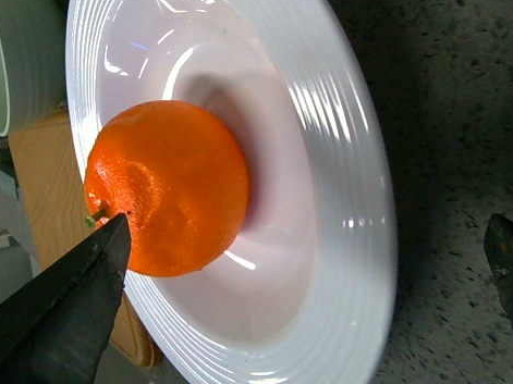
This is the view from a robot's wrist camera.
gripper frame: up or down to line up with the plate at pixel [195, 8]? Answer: up
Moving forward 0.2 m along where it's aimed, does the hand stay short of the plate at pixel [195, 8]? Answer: no
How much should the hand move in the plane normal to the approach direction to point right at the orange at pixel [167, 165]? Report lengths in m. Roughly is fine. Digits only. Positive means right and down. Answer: (-0.04, 0.02)
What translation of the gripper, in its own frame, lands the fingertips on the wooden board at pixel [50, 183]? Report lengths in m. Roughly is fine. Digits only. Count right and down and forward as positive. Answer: (-0.22, 0.19, 0.26)
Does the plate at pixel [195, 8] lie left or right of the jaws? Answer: left
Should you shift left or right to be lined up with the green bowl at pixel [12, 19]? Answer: left
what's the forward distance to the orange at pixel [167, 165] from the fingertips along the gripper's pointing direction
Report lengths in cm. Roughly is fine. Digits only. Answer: 6
